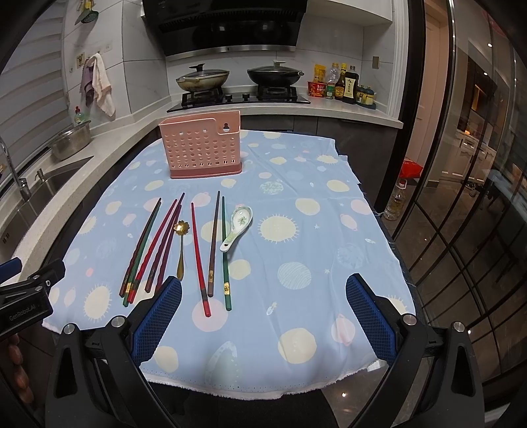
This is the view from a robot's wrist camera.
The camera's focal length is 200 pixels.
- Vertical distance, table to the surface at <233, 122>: 11.5 centimeters
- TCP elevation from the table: 13.4 centimeters
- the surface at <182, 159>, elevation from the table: 5.0 centimeters
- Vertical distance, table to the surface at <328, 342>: 0.0 centimeters
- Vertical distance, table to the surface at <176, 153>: 6.8 centimeters
